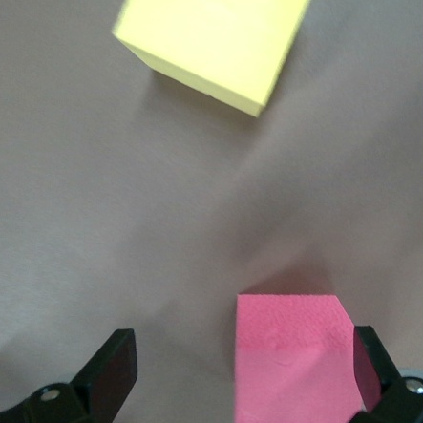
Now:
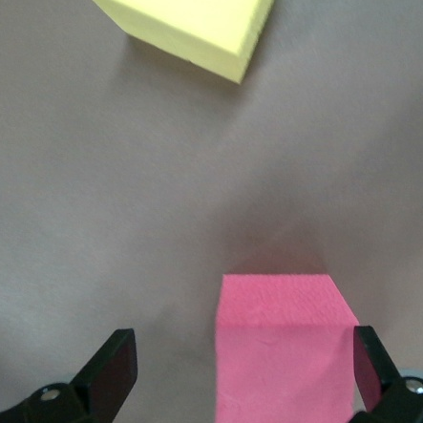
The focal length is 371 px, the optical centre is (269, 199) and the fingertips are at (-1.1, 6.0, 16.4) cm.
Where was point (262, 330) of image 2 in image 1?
[278, 352]
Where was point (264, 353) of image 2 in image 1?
[280, 374]
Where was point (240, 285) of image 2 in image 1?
[254, 305]
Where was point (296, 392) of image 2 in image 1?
[309, 410]
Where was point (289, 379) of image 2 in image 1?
[302, 397]
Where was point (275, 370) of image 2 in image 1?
[290, 388]
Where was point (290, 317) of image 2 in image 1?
[304, 339]
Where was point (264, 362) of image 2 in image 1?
[280, 381]
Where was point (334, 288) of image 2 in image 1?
[342, 310]
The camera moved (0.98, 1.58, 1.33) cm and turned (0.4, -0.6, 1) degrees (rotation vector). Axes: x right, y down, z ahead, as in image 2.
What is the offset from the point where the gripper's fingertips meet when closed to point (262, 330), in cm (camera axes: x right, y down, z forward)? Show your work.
In image 1: (278, 352)
Lens distortion: small
With the camera's turn undone = (278, 352) rotated by (-0.4, 0.6, -1) degrees = (285, 355)
Disparity in y = 355 - 330 = 25 px
Pixels from centre = 355 - 199 = 156 px
Depth = (focal length · move down - pixels from centre · move ahead) / disparity = (371 · 1.58 - 156 · 1.33) / 25 = (586.18 - 207.48) / 25 = 378.7 / 25 = 15.1 cm
Right of the camera = (x - centre x) · depth / focal length = (262 - 269) · 15.1 / 371 = -0.3 cm
Down from the camera = (y - centre y) · depth / focal length = (330 - 199) · 15.1 / 371 = 5.3 cm
From the fingertips = (right, down, depth) - fingertips = (-0.3, 5.3, 15.1) - (-1.1, 6.0, 16.4) = (0.8, -0.7, -1.3) cm
Between the fingers? yes
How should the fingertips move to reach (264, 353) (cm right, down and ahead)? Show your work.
In image 1: (280, 374)
Lens distortion: small
With the camera's turn undone = (280, 374) rotated by (-0.4, 0.6, -1) degrees = (287, 377)
Disparity in y = 377 - 353 = 24 px
Pixels from centre = 377 - 199 = 178 px
Depth = (focal length · move down - pixels from centre · move ahead) / disparity = (371 · 1.58 - 178 · 1.33) / 24 = (586.18 - 236.74) / 24 = 349.44 / 24 = 14.6 cm
Right of the camera = (x - centre x) · depth / focal length = (264 - 269) · 14.6 / 371 = -0.2 cm
Down from the camera = (y - centre y) · depth / focal length = (353 - 199) · 14.6 / 371 = 6.1 cm
From the fingertips = (right, down, depth) - fingertips = (-0.2, 6.1, 14.6) - (-1.1, 6.0, 16.4) = (0.9, 0.1, -1.8) cm
Between the fingers? yes
